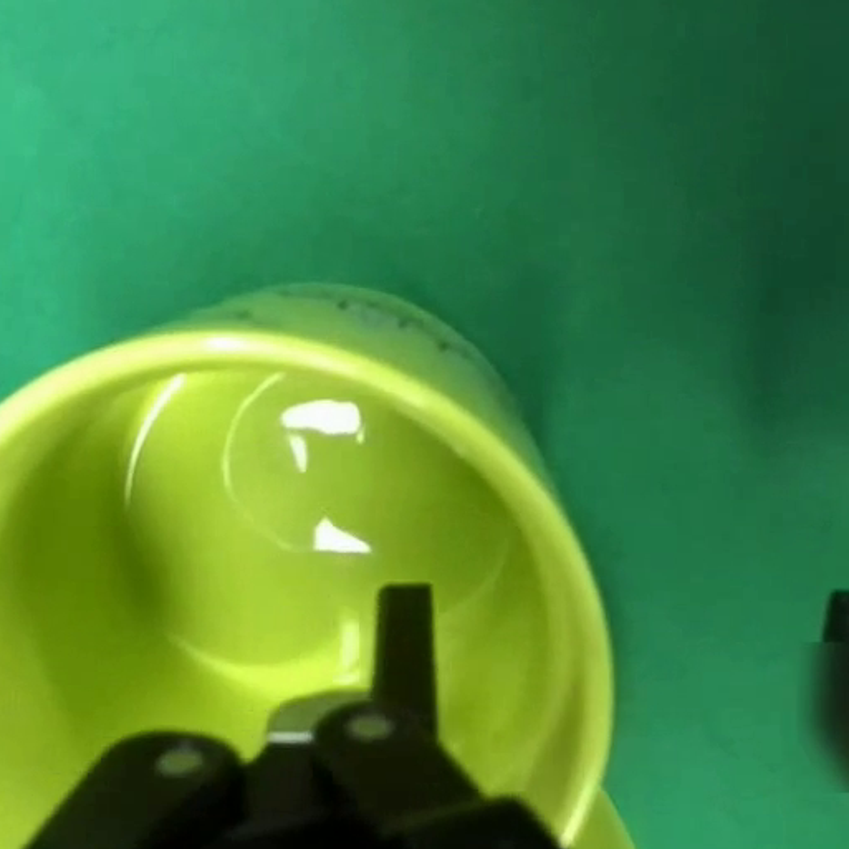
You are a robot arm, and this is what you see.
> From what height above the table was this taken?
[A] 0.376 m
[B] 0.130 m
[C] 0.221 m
C
